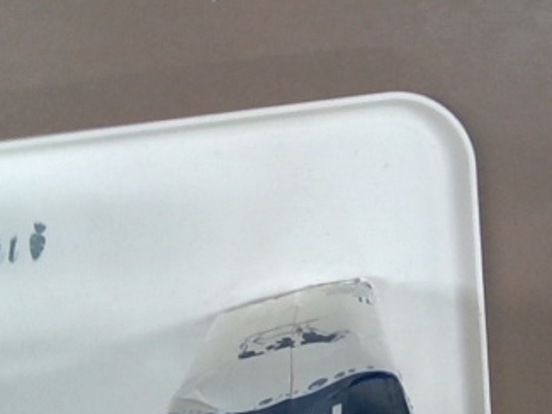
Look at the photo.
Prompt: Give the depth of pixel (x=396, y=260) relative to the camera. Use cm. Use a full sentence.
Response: In this image, the depth of pixel (x=396, y=260) is roughly 29.1 centimetres.

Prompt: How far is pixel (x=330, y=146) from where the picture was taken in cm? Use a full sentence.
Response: The distance from the camera to pixel (x=330, y=146) is 28.6 centimetres.

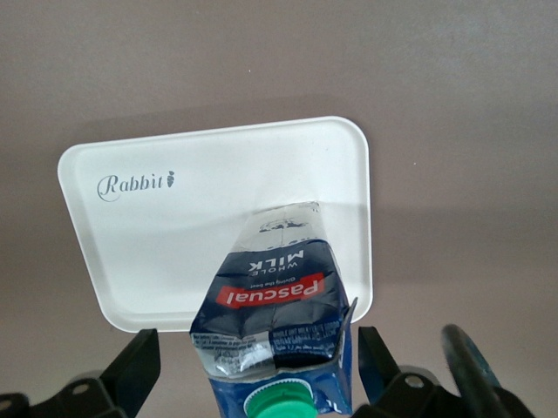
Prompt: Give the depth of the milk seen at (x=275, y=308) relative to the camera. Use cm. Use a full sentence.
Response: In this image, the depth of the milk seen at (x=275, y=308) is roughly 16.1 centimetres.

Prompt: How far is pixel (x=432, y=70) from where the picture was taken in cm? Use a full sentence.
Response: The distance from the camera to pixel (x=432, y=70) is 29.0 centimetres.

